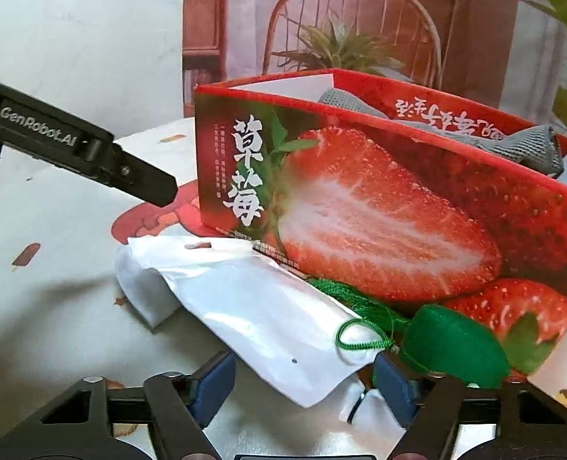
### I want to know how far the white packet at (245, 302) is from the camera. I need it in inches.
8.2

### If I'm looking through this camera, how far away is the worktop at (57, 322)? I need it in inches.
8.9

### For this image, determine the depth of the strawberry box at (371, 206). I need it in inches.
8.7

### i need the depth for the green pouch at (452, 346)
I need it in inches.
6.4

